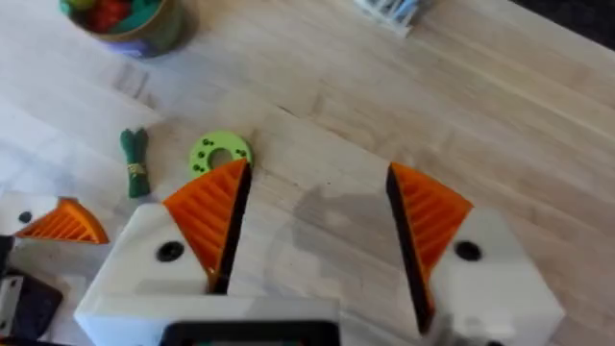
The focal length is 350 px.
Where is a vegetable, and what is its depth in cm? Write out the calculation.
Position in the image: (135, 159)
Edge pixels: (134, 131), (136, 197)
Apparent span = √((136 − 134)² + (197 − 131)²) = 66 px
Actual span ≈ 9.7 cm
Depth = focal length × actual span / apparent span = 350 × 9.7 / 66 = 51.4 cm
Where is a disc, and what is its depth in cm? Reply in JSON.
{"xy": [219, 152], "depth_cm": 52.2}
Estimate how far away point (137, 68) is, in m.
0.540
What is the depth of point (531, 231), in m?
0.518
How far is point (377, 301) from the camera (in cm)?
50.6
